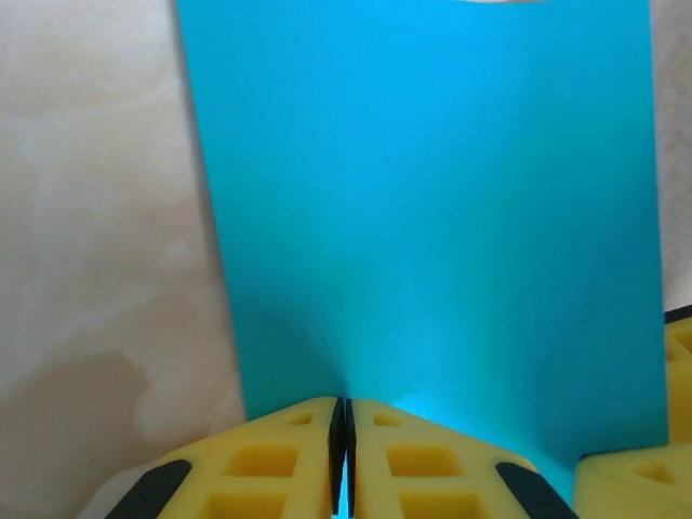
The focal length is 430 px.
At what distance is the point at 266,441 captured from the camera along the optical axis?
7.1 cm

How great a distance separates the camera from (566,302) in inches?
4.33

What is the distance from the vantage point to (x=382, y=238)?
8.9 cm

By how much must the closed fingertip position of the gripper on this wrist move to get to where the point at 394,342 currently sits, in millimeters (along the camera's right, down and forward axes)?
(12, -17, 1)

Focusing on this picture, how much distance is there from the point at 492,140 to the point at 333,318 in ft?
0.177

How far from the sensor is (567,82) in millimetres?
101

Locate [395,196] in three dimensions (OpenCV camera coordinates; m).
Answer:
(0.012, -0.014, 0.089)

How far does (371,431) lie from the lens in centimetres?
7.4

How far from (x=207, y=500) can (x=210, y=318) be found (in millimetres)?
30

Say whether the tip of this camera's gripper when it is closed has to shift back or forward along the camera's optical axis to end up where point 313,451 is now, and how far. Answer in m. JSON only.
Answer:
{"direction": "back", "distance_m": 0.026}

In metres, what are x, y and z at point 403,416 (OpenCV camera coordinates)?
(0.012, 0.029, 0.080)

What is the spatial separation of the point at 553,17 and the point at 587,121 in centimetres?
2.6

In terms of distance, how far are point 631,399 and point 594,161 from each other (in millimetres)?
62

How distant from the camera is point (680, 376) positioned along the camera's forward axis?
0.106 meters

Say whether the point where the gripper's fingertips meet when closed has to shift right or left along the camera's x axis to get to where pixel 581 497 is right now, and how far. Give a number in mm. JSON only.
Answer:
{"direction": "right", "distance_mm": 48}

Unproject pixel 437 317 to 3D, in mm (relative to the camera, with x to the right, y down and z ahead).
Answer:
(23, 13, 98)

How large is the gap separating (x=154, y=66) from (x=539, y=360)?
108 millimetres

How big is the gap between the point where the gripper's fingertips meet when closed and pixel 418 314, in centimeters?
2.9

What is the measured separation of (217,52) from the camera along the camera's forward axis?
6.7cm

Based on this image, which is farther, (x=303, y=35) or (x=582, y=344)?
(x=582, y=344)

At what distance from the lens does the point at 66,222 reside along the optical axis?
0.062 metres

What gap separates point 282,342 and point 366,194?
0.034 metres

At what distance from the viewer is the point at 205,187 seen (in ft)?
0.232

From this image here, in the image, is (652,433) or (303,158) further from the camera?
(652,433)

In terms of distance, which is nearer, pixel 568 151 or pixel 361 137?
pixel 361 137
